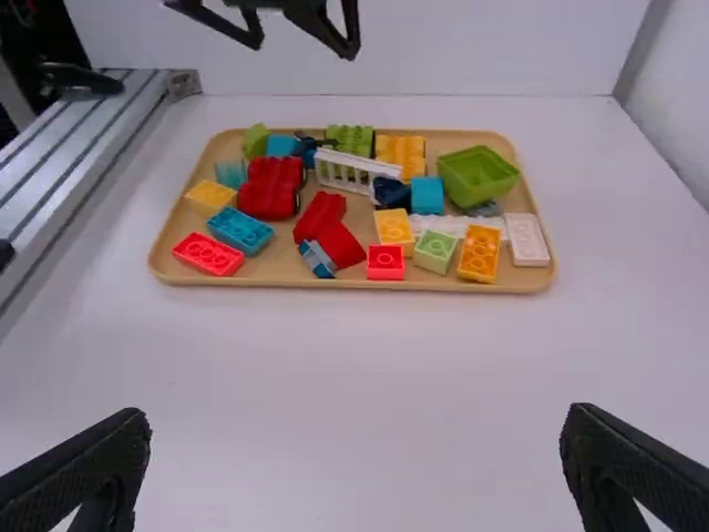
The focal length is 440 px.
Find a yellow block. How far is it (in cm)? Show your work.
Position in the image: (481, 244)
Opposite edges: (461, 251), (497, 256)
Size in pixels = sqrt((497 - 461)^2 + (256 - 251)^2) = 36 px
Physical size: about 3.2 cm
Distance = focal length * physical size / size in pixels = 440 * 3.2 / 36 = 39.1 cm
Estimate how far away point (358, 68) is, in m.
0.635
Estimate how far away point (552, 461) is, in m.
0.288
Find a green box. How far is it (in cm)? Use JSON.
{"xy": [481, 185], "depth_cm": 41.8}
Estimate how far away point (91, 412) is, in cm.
31.6
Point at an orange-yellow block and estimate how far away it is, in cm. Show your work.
Position in the image: (207, 196)
Opposite edges: (191, 205), (229, 188)
Size in pixels = sqrt((229 - 191)^2 + (205 - 188)^2) = 42 px
Physical size: about 4.4 cm
Distance = focal length * physical size / size in pixels = 440 * 4.4 / 42 = 46.1 cm
